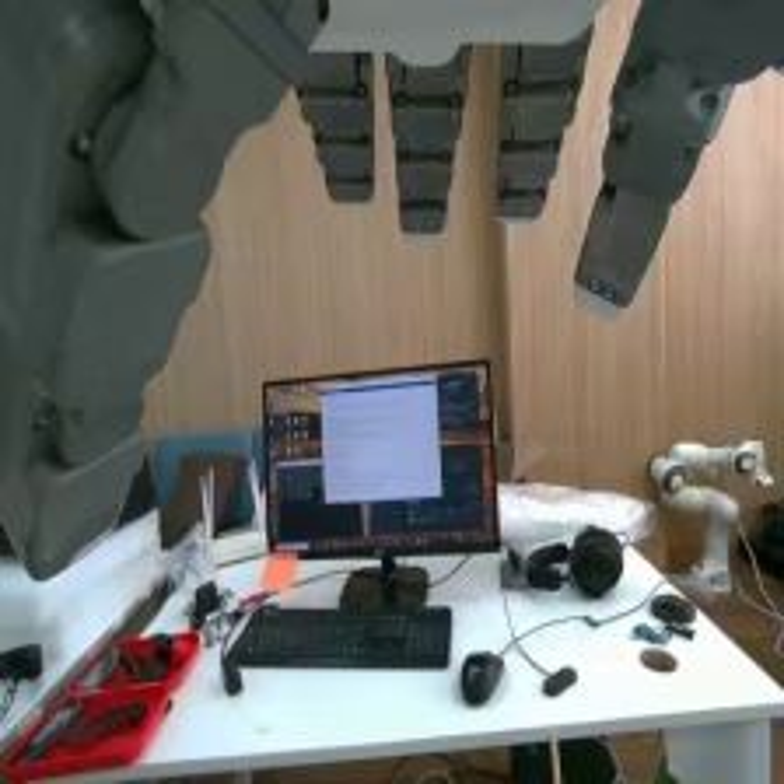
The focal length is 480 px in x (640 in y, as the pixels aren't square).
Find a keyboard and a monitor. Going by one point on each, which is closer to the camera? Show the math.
Keyboard: at (274, 635), depth: about 99.1 cm
Monitor: at (386, 463), depth: about 110.7 cm
Comparison: 99.1 < 110.7
Answer: keyboard
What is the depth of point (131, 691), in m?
0.85
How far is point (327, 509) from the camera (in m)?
1.12
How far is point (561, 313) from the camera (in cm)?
259.4
